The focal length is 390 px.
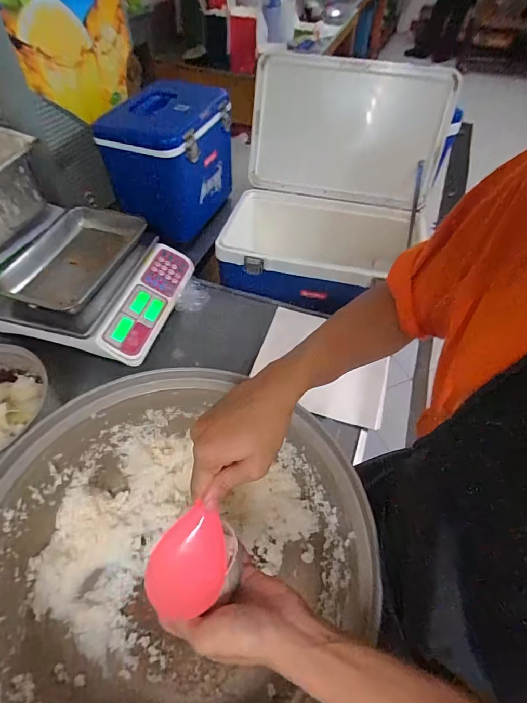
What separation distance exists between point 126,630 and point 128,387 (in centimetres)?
33.1

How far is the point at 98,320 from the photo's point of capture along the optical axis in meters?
0.781

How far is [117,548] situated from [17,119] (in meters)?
0.980

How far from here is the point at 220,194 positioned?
43.46 inches

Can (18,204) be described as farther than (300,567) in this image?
Yes

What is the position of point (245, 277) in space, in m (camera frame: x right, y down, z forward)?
(-0.045, -0.181, 0.953)

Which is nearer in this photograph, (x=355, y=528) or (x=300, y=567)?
(x=355, y=528)

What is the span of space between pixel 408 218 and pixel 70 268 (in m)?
0.891

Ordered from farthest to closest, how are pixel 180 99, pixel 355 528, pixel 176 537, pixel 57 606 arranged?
pixel 180 99 → pixel 57 606 → pixel 355 528 → pixel 176 537

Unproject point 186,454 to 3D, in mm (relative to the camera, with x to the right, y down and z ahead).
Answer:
(-128, 172, 645)

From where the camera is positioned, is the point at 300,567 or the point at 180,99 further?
the point at 180,99

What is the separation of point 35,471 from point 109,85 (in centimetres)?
98.4

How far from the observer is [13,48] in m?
0.771

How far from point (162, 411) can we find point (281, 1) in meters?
2.171

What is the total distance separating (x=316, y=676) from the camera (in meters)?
0.312

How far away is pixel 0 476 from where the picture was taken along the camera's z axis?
1.585 ft

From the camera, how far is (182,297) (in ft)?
2.949

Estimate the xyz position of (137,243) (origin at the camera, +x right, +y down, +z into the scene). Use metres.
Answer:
(-0.290, -0.250, 0.894)

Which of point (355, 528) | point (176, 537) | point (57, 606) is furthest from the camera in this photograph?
point (57, 606)

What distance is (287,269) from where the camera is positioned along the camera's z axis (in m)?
0.909

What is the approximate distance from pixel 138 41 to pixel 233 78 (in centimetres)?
44.3

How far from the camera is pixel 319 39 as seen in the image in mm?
2118

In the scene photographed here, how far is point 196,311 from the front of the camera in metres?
0.910
